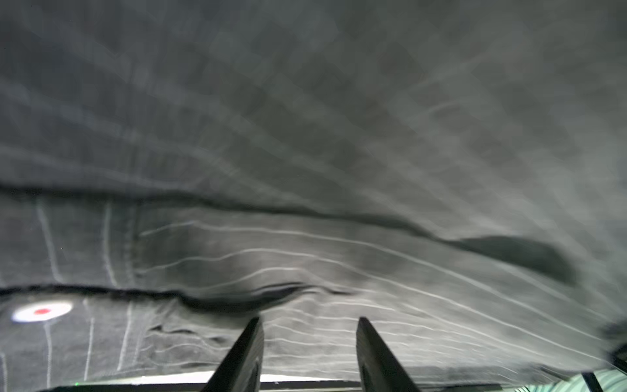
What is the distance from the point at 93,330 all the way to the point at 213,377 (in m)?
0.06

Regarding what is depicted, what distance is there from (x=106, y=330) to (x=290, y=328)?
7.8cm

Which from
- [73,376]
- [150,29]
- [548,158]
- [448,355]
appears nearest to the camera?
[150,29]

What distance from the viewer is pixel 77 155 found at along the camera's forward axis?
0.05 meters

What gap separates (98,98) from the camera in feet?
0.13

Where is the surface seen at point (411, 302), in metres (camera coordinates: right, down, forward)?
(0.054, 0.050, 0.116)

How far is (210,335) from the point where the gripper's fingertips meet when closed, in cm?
4.9

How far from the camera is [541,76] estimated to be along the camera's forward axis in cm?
4.8

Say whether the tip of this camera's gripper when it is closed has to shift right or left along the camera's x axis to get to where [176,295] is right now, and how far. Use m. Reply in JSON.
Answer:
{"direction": "left", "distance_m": 0.049}

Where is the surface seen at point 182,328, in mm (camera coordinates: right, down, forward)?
(-57, 53, 98)

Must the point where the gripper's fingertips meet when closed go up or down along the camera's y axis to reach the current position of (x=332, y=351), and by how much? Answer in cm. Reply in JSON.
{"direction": "down", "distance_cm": 4.4}

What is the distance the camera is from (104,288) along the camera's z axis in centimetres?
7.3

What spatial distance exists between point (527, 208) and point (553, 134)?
29 millimetres

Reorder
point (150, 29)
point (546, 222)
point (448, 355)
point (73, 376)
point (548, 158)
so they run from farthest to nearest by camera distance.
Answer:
point (448, 355) > point (73, 376) > point (546, 222) > point (548, 158) > point (150, 29)

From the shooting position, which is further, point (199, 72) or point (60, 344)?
point (60, 344)

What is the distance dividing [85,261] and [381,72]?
94mm

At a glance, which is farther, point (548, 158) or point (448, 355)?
point (448, 355)

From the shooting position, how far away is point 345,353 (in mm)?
155

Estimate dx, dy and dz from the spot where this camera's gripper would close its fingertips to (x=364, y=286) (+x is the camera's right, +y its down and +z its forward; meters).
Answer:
(0.026, -0.014, 0.006)

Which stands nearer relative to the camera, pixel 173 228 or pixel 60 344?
pixel 173 228

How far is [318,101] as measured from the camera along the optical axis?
0.05 metres

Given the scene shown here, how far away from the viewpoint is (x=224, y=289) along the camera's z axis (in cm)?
8.7

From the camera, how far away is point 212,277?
3.17 inches

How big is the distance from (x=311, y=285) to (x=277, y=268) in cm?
1.9

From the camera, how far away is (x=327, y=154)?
5.7 cm

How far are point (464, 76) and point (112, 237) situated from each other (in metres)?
0.10

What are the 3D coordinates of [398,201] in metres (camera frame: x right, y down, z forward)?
(0.028, 0.000, 0.070)
